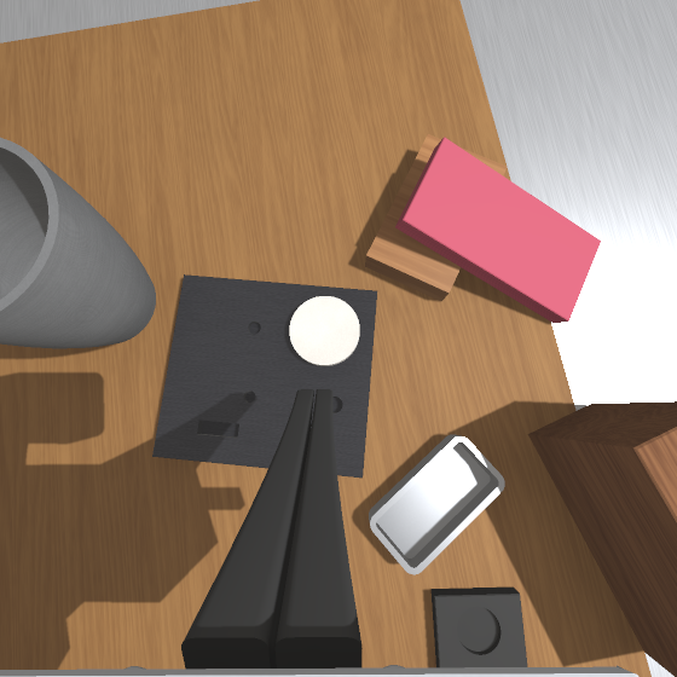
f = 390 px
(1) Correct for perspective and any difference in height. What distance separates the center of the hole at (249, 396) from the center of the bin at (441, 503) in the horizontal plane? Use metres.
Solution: 0.126 m
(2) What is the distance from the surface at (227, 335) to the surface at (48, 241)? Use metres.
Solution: 0.109 m
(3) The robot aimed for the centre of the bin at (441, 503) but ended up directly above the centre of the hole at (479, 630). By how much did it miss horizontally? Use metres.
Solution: 0.071 m
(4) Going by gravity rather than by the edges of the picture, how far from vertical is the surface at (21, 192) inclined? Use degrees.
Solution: 4 degrees
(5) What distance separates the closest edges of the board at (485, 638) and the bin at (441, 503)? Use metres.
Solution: 0.017 m
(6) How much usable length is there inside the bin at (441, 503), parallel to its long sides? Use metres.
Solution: 0.068 m
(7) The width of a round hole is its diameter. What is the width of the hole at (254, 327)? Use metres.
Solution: 0.008 m
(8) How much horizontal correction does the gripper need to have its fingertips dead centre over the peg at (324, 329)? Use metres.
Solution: 0.042 m
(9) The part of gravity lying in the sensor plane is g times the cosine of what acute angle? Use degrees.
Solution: 79 degrees
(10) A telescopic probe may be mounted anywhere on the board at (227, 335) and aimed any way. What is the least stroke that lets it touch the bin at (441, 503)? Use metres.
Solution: 0.017 m
